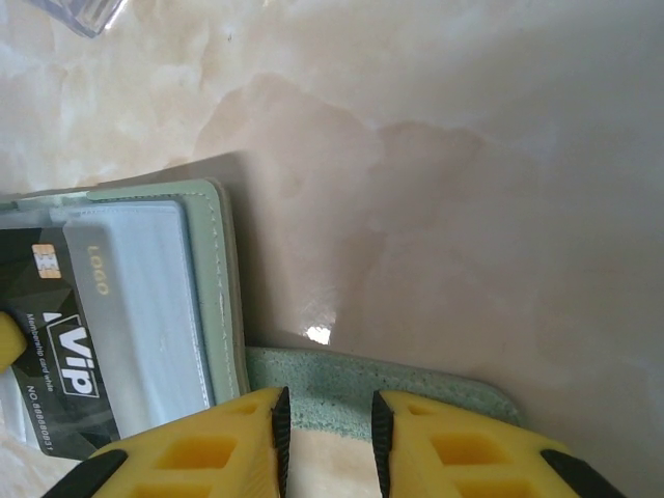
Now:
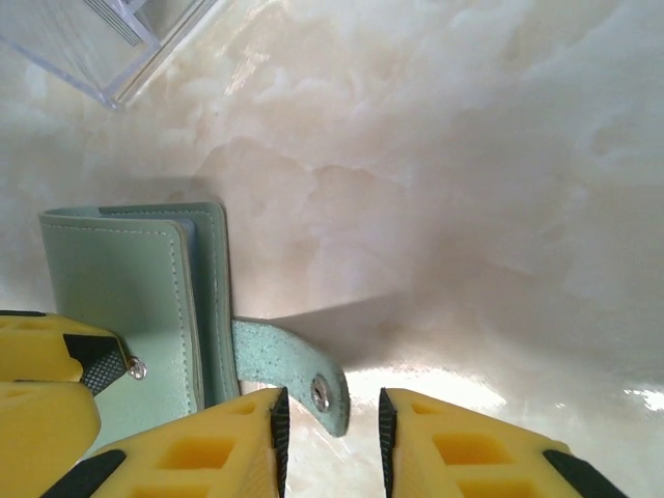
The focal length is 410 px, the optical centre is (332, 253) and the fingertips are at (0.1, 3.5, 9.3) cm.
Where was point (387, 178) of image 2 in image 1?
[507, 145]
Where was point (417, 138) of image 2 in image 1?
[572, 73]
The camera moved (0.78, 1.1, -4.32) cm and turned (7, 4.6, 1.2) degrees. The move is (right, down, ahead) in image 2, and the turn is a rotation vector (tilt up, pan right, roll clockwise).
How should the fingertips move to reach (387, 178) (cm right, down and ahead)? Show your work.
Same point in image 1: (507, 145)
Lens distortion: small
With the camera's turn undone = (507, 145) rotated by (-7, -4.6, -1.2) degrees = (464, 196)
Parallax in x = 464 − 387 = 77 px
Pixels from centre = 464 − 332 = 132 px
Depth = (focal length × move right − pixels from centre × move ahead) ÷ parallax = (410 × 0.78 − 132 × (-4.32)) ÷ 77 = (319.8 − (-570.24)) ÷ 77 = 890.04 ÷ 77 = 11.6 cm
Right of the camera = (x − centre x) × depth ÷ focal length = (387 − 332) × 11.6 ÷ 410 = 1.6 cm
Down from the camera = (y − centre y) × depth ÷ focal length = (178 − 253) × 11.6 ÷ 410 = -2.1 cm
Offset = (right, down, depth) − fingertips = (1.6, -2.1, 11.6) − (0.1, 3.5, 9.3) = (1.5, -5.6, 2.3) cm
Between the fingers? no
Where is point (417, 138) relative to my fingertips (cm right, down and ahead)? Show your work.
Same point in image 1: (572, 73)
Lens distortion: small
With the camera's turn undone = (572, 73) rotated by (-7, -4.6, -1.2) degrees = (518, 132)
Parallax in x = 518 − 417 = 101 px
Pixels from centre = 518 − 332 = 186 px
Depth = (focal length × move right − pixels from centre × move ahead) ÷ parallax = (410 × 0.78 − 186 × (-4.32)) ÷ 101 = (319.8 − (-803.52)) ÷ 101 = 1123.32 ÷ 101 = 11.1 cm
Right of the camera = (x − centre x) × depth ÷ focal length = (417 − 332) × 11.1 ÷ 410 = 2.3 cm
Down from the camera = (y − centre y) × depth ÷ focal length = (138 − 253) × 11.1 ÷ 410 = -3.1 cm
Offset = (right, down, depth) − fingertips = (2.3, -3.1, 11.1) − (0.1, 3.5, 9.3) = (2.2, -6.6, 1.8) cm
Between the fingers? no
